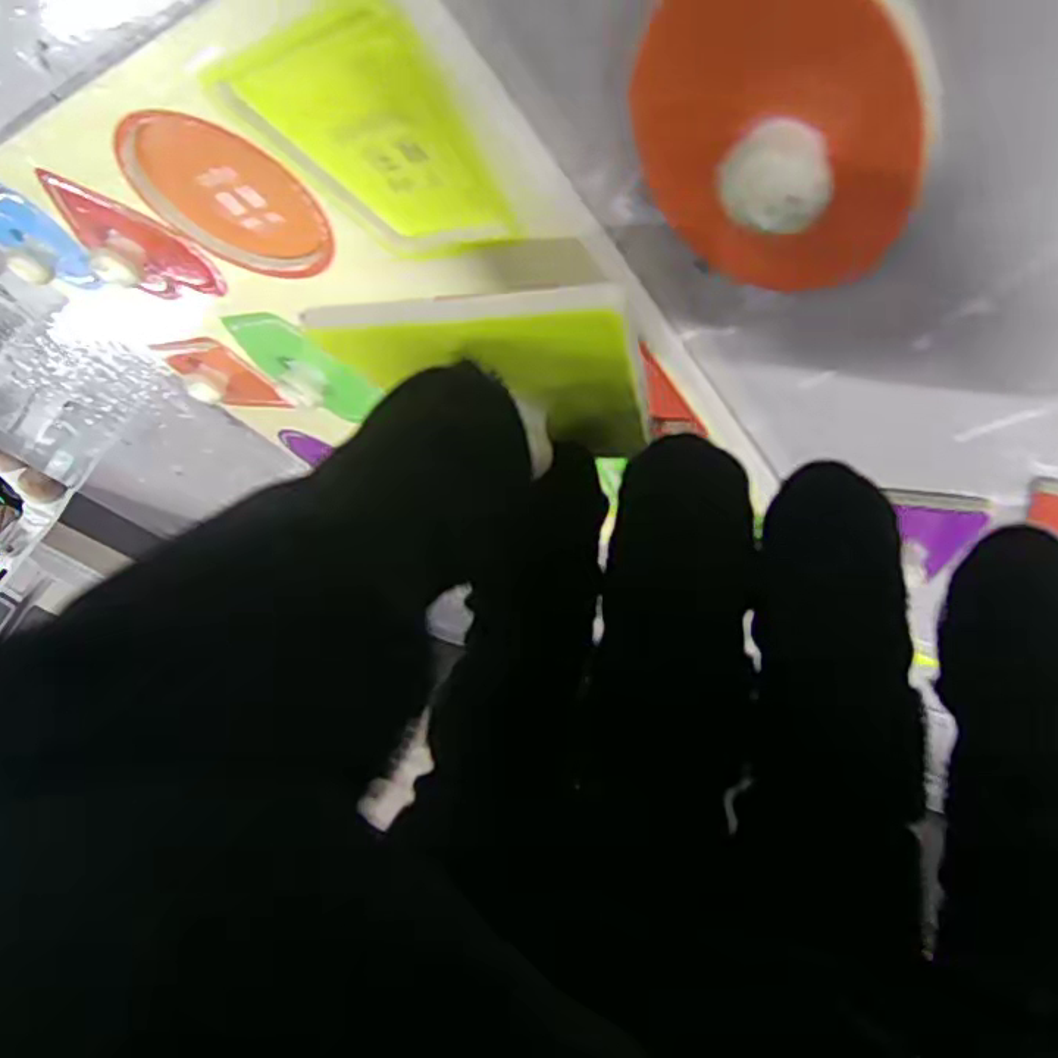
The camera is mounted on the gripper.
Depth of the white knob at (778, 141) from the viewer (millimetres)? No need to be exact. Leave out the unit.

96

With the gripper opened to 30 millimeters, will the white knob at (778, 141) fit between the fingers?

Yes

